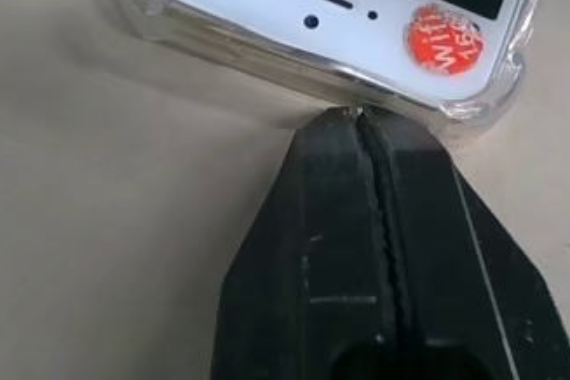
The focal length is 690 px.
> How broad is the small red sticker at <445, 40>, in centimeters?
around 1.1 cm
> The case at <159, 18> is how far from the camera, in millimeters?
around 99 mm
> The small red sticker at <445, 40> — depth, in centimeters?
around 10.2 cm
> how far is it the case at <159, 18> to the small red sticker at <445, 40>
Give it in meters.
around 0.042 m
